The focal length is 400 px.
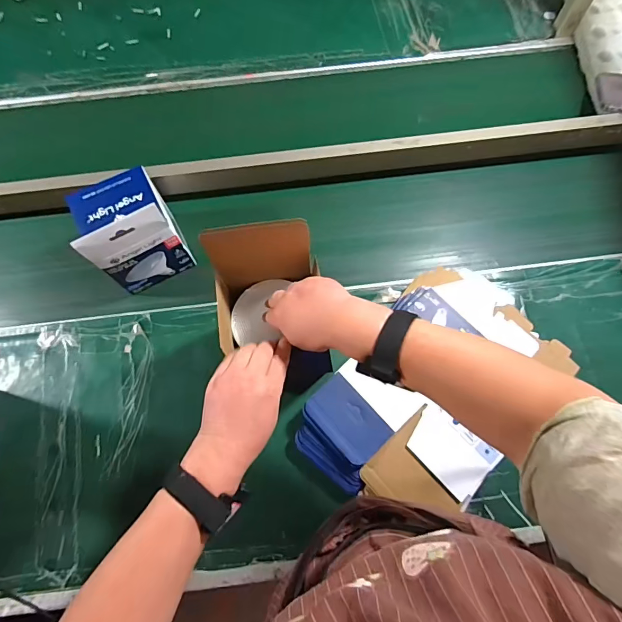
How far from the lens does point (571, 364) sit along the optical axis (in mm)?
612

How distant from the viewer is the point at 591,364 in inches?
25.65

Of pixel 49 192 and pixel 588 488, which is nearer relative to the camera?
pixel 588 488

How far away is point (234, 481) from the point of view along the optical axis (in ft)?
1.269

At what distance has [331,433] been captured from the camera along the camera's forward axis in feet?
1.874

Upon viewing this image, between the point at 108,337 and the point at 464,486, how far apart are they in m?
0.609

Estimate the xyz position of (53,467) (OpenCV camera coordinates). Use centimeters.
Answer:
(-39.2, 23.8, 61.0)

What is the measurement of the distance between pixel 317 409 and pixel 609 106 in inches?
31.54

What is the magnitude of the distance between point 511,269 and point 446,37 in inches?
22.73

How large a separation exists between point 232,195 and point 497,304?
511 millimetres

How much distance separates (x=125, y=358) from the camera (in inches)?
25.99

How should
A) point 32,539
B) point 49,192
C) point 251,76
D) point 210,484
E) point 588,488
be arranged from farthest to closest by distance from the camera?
point 251,76, point 49,192, point 32,539, point 210,484, point 588,488

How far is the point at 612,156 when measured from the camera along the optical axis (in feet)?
2.476

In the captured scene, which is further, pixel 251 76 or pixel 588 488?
pixel 251 76

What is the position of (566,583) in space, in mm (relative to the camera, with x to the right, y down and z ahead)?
(146, 156, 229)

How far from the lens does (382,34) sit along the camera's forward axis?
903 millimetres

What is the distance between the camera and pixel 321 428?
57.4 cm

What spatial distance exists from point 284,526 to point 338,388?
212 mm

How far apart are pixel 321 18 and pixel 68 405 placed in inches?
38.19

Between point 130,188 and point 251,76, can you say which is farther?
point 251,76

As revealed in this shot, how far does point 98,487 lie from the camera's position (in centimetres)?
60.0

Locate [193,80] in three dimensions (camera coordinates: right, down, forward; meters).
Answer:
(-0.251, -0.493, 0.857)

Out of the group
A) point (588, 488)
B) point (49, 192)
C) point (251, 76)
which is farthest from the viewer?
point (251, 76)
